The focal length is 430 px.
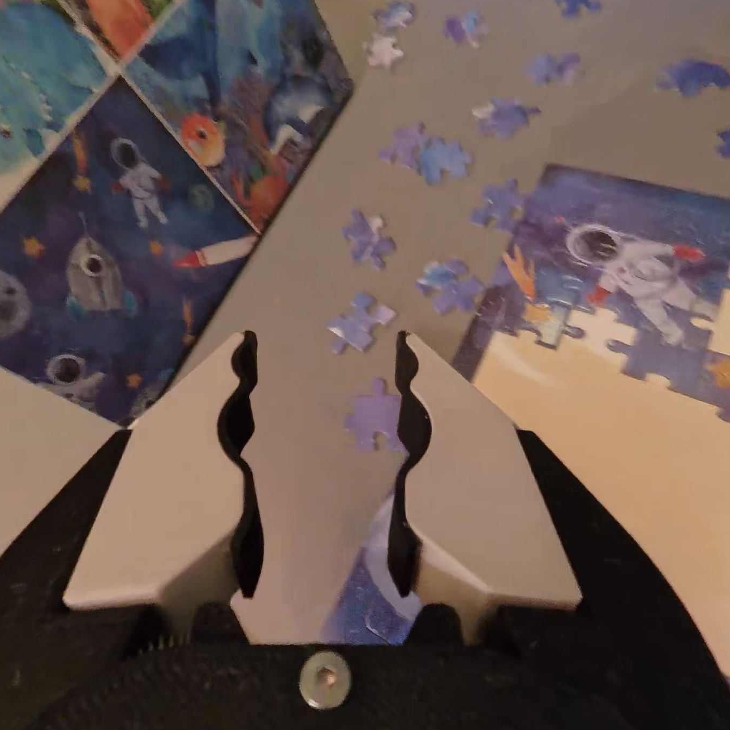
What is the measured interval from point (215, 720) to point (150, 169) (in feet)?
0.827

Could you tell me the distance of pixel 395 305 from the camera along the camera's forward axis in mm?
259

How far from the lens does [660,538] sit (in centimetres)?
19.2

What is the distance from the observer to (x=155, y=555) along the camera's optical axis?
0.064m

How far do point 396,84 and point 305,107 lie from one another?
0.080 metres

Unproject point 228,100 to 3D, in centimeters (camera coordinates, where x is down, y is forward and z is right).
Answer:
(-15.7, 26.0, -8.3)

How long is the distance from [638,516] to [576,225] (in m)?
0.164

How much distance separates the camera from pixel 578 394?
0.224m

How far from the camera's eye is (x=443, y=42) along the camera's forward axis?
1.168 feet

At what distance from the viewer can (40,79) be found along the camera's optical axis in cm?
18.5

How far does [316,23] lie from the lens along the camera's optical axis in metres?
0.304

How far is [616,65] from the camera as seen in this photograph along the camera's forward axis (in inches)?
12.60

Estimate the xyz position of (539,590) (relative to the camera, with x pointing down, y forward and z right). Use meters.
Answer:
(0.033, 0.064, 0.025)

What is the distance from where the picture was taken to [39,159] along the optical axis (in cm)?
18.7

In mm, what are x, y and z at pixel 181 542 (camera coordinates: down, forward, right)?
(29, 67, -30)
